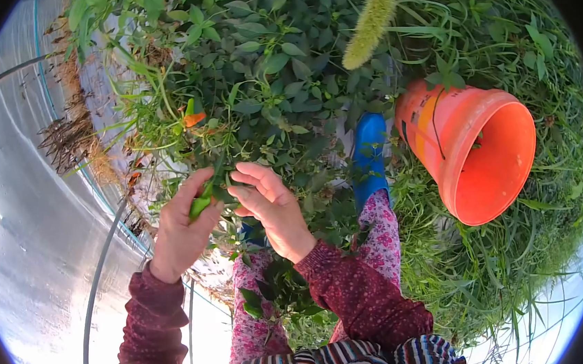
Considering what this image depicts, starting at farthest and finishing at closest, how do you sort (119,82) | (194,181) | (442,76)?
(119,82) → (442,76) → (194,181)

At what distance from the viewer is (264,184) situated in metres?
0.291

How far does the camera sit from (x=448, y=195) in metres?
0.337

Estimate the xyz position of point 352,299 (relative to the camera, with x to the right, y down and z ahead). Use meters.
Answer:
(0.084, 0.160, 0.250)

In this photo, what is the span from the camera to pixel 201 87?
0.448 metres

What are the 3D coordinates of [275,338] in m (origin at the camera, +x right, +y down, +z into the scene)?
(-0.032, 0.350, 0.379)

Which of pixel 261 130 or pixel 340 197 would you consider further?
pixel 340 197

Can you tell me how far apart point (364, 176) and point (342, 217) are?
0.419 ft

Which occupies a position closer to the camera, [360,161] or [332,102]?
[332,102]

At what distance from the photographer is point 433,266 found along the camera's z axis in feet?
3.130

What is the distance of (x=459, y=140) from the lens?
0.282m

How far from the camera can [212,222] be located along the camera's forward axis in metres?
0.247

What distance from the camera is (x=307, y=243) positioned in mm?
265

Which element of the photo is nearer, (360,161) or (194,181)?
(194,181)

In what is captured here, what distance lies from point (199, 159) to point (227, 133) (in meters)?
0.195

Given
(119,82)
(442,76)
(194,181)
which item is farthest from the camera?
(119,82)

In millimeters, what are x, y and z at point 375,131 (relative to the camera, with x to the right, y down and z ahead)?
(225, -135, 523)

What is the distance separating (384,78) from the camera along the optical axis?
1.437 ft

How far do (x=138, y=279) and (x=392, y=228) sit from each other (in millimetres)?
465

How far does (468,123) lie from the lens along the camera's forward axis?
0.840 feet

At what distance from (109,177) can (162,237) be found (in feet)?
2.736

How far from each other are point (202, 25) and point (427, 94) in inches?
20.65

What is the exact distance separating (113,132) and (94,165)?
0.257m
